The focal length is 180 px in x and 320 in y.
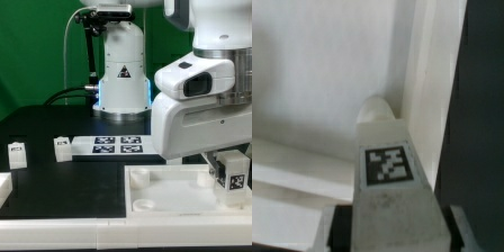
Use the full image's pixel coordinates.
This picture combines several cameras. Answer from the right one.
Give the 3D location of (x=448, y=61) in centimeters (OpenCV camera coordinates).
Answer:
(4.6, -2.4, 12.1)

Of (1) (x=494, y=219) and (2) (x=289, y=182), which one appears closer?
(2) (x=289, y=182)

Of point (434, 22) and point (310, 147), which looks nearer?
point (434, 22)

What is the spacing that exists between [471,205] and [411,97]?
3.93 inches

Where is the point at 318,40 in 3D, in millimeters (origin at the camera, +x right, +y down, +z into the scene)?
(-46, -35, 134)

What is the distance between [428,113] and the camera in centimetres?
12.5

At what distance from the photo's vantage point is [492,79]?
0.515 ft

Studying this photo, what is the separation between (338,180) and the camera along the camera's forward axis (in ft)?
0.410

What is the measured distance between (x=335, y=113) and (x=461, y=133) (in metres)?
0.111

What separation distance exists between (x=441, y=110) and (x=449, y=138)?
0.042 metres

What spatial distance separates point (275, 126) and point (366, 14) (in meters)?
0.085

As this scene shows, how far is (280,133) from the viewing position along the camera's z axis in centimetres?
13.9

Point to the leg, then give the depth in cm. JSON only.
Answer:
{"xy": [376, 109], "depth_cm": 12.7}

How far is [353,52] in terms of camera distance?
0.139 metres

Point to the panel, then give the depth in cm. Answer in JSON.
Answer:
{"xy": [320, 90], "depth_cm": 13.9}

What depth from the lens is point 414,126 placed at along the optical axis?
0.125 meters

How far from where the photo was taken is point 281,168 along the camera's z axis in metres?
0.119

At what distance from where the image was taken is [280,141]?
0.140 metres

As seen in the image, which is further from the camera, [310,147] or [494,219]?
[494,219]
